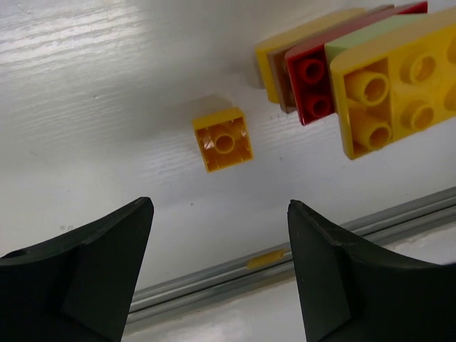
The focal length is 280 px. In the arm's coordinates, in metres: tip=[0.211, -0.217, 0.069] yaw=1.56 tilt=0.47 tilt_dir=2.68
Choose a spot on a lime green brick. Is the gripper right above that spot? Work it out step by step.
Lime green brick: pixel (380, 28)
Spot straight below the gripper: (202, 161)
Error right in the picture ≈ 0.058 m
Error up in the picture ≈ 0.085 m
Picture right, in the arm's axes = (cos(yaw), sin(yaw)) = (cos(1.56), sin(1.56)) = (0.011, 1.000)
Picture up, in the arm's axes = (-sin(yaw), cos(yaw)) = (-1.000, 0.011)
Move = error right × picture right + error up × picture up = 0.058 × (0.011, 1.000) + 0.085 × (-1.000, 0.011) = (-0.084, 0.059) m
New position = tip + move = (0.211, -0.217) + (-0.084, 0.059) = (0.127, -0.158) m
Distance to move = √((-0.084)² + 0.059²) = 0.103 m
Lined up (within 0.02 m)? 0.103 ≥ 0.02, so no
